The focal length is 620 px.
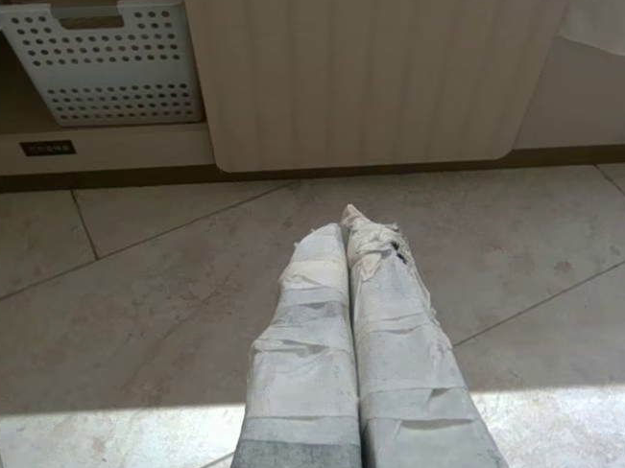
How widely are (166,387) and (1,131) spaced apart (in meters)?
0.448

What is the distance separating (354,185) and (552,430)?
43.1 cm

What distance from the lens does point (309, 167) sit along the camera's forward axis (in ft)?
2.921

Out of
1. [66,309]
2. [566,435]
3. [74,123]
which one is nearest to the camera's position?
[566,435]

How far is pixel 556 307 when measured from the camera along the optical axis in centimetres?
81.0

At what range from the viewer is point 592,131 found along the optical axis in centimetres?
88.6

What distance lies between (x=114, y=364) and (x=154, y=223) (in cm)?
22.3

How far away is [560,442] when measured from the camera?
0.708 metres

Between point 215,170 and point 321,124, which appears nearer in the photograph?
point 321,124

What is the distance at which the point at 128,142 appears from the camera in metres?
0.860

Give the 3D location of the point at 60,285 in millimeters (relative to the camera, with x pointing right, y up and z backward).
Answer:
(-345, -70, -839)

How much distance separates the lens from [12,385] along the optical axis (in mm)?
754

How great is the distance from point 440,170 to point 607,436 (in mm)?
434

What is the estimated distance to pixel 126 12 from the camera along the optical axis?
750 millimetres

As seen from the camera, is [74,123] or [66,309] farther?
[74,123]

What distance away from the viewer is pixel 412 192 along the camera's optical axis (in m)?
0.928

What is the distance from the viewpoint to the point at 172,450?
0.706 metres

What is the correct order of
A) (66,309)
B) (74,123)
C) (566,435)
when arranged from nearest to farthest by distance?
1. (566,435)
2. (66,309)
3. (74,123)

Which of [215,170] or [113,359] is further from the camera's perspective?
[215,170]

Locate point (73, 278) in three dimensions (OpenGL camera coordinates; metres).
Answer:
(-0.328, -0.061, -0.845)

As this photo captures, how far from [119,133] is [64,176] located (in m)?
0.137

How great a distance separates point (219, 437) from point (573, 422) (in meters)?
0.415

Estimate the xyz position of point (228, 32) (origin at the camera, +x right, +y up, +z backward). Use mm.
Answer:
(-93, 223, -699)
